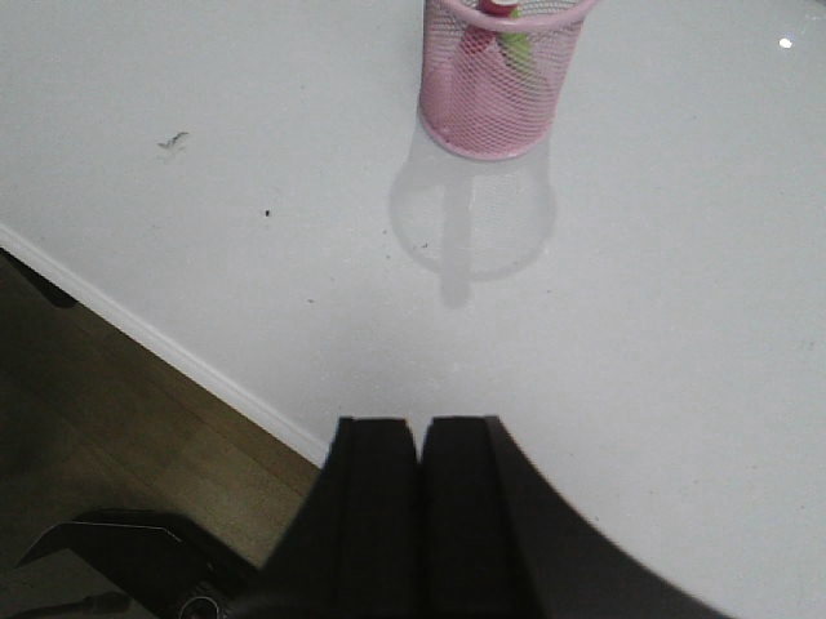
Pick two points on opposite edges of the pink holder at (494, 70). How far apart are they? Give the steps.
True size ≈ 7.3 cm
Opposite edges: (422, 79), (563, 79)
Size in the image = 563 - 422 = 141 px
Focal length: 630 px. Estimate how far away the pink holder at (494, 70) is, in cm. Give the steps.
Distance = focal length · true size / size in the image = 630 · 7.3 / 141 = 32.6 cm
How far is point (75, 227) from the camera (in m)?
0.339
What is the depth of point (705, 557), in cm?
27.7
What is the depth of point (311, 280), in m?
0.329
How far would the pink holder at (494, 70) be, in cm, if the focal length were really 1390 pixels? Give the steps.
Distance = focal length · true size / size in the image = 1390 · 7.3 / 141 = 72.0 cm
